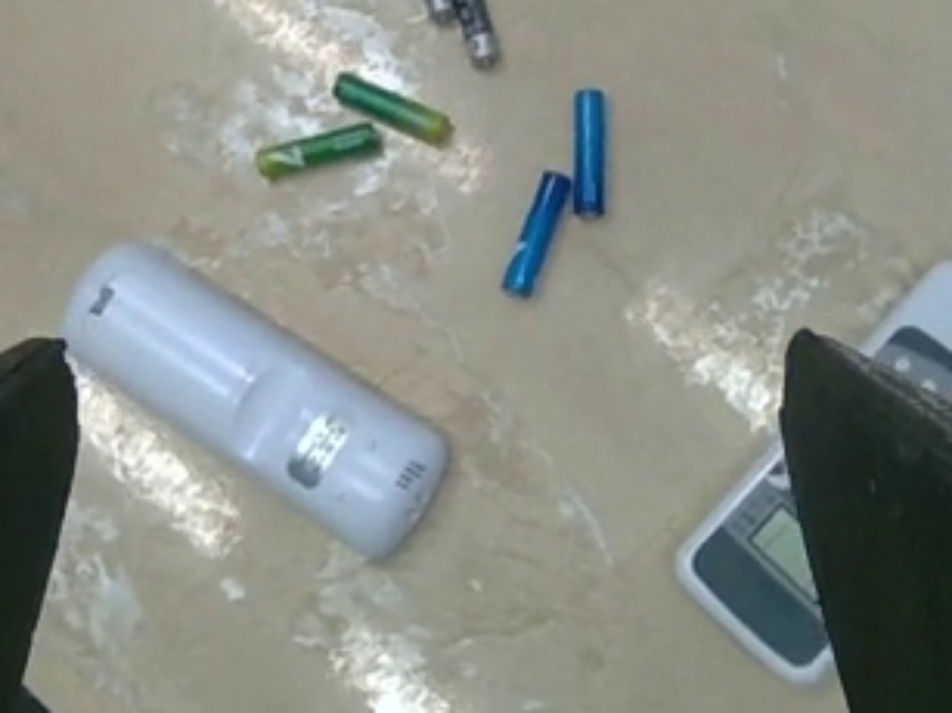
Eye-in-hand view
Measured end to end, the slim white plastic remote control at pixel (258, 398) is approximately 14.1 cm.
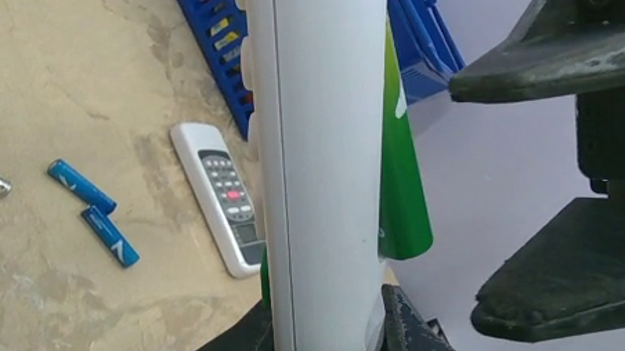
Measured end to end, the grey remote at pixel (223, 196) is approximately 13.4 cm.
